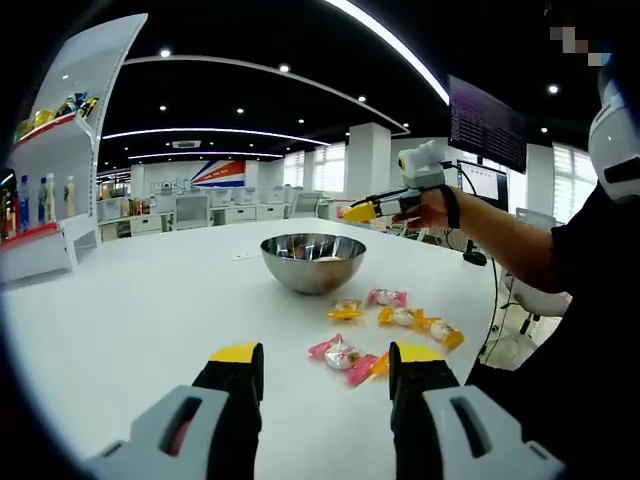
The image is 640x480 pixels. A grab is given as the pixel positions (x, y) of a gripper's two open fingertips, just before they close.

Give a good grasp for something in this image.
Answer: [[322, 309], [369, 312]]

